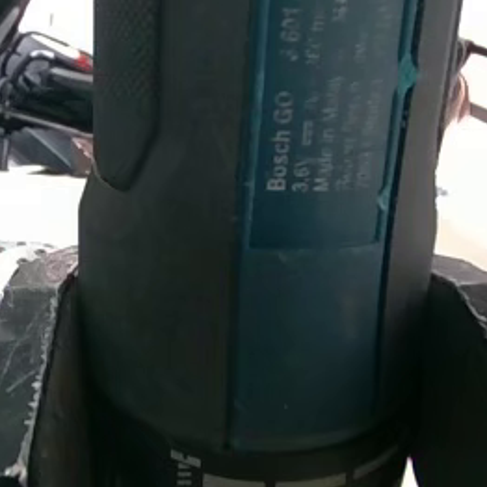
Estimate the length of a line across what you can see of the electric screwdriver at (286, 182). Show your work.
True size ≈ 3.1 cm
Edges: (95, 176), (433, 188)
Size in pixels = √((433 - 95)² + (188 - 176)²) = 338 px
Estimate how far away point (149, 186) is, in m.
0.064
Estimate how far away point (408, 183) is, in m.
0.065
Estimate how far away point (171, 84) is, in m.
0.061
